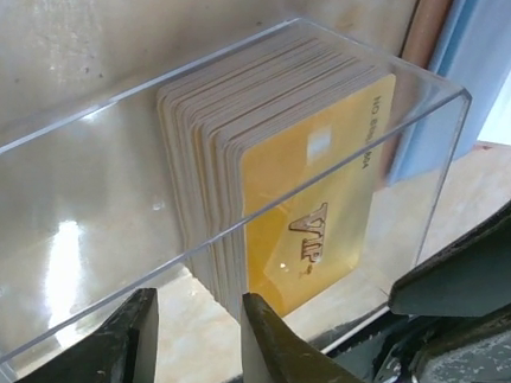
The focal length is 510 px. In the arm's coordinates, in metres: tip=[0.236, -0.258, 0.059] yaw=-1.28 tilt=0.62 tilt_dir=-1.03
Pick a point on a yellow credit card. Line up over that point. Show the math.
Yellow credit card: at (307, 234)
Going straight down, the gripper lands at: (120, 223)
Error right in the picture ≈ 0.043 m
Error up in the picture ≈ 0.007 m, after correcting for the viewing angle (in raw pixels, the point is below the landing spot)
Picture right, in the arm's axes = (cos(yaw), sin(yaw)) = (cos(-1.28), sin(-1.28)) = (0.287, -0.958)
Picture up, in the arm's axes = (-sin(yaw), cos(yaw)) = (0.958, 0.287)
Move = error right · picture right + error up · picture up = 0.043 · (0.287, -0.958) + 0.007 · (0.958, 0.287) = (0.019, -0.039) m
New position = tip + move = (0.236, -0.258) + (0.019, -0.039) = (0.255, -0.297) m
Length of the move = √(0.019² + (-0.039)²) = 0.043 m
Lined up before moving (within 0.02 m)? 0.043 ≥ 0.02, so no
